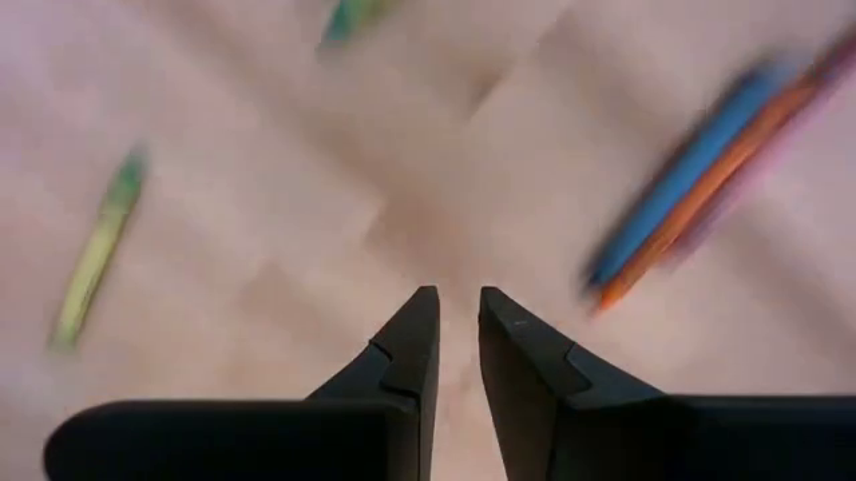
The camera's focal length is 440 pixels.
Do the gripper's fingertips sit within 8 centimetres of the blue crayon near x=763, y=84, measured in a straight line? no
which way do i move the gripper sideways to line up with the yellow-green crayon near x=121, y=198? left
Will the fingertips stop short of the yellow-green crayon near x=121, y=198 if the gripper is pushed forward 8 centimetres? no
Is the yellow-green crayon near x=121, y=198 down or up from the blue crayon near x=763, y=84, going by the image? down
